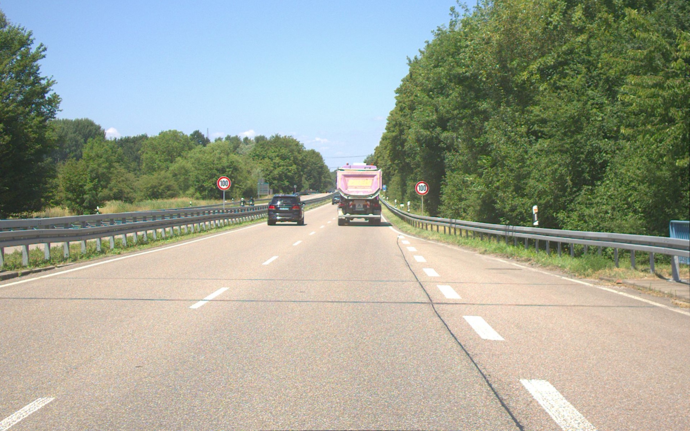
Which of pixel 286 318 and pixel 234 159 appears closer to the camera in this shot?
pixel 286 318

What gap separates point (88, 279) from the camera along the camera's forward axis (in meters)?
23.3

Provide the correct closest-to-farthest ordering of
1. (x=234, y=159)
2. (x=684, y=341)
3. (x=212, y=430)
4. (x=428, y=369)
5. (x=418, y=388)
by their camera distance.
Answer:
(x=212, y=430)
(x=418, y=388)
(x=428, y=369)
(x=684, y=341)
(x=234, y=159)

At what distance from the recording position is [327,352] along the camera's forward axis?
1253 centimetres

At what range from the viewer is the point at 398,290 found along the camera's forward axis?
2121cm

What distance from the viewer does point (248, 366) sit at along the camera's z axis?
11.4 meters

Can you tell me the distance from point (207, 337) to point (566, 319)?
17.8 ft

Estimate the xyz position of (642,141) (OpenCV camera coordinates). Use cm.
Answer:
(800, -185, 3291)

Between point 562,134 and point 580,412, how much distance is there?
28166 mm

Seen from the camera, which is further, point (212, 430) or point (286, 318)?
point (286, 318)

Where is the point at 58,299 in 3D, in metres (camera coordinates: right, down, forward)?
(-4.33, 1.33, 18.72)

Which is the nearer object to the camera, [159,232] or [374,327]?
[374,327]

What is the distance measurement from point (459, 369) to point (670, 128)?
20700mm

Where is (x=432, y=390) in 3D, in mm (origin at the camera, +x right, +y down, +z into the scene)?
(735, 1451, 10037)

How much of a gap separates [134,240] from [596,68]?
15.3m

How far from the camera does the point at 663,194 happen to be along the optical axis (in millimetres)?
28987

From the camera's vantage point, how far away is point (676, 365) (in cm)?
1198

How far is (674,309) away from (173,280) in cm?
947

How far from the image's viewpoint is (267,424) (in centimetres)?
851

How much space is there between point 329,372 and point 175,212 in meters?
36.2

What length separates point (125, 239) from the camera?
37.3 m

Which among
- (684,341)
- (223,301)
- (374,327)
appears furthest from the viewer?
(223,301)

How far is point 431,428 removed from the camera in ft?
27.4
